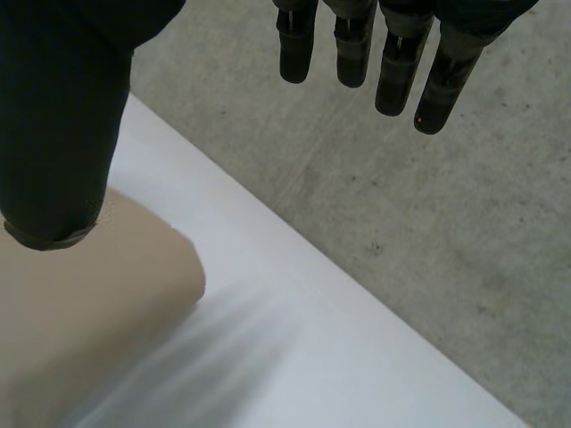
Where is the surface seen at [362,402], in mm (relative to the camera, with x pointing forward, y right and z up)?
(372, 86, -204)

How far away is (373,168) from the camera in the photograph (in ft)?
2.108

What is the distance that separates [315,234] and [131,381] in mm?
488

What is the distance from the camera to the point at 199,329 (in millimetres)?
324

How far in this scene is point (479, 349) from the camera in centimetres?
60.3

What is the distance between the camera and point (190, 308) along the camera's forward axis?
1.111ft

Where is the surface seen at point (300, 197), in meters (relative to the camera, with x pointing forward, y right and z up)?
(0.701, 0.035, 0.027)

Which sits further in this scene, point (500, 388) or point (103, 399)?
point (500, 388)

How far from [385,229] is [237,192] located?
292 mm

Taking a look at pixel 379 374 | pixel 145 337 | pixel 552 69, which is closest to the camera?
pixel 145 337

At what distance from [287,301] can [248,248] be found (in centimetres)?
10.5

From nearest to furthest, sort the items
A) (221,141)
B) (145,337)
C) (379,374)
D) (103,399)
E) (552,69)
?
(103,399), (145,337), (379,374), (552,69), (221,141)

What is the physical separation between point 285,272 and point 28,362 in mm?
347

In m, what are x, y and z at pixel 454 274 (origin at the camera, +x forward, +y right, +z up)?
(0.607, 0.299, -0.110)

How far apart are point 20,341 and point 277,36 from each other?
25.60 inches

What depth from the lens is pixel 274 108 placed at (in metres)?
0.704

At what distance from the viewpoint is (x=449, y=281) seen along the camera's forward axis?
0.612 meters

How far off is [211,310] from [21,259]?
169 millimetres

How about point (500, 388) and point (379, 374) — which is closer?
point (379, 374)

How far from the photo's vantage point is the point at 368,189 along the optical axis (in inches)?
25.55

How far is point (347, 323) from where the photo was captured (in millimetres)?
502

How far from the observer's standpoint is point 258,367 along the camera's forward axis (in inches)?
12.83

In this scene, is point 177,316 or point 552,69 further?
point 552,69
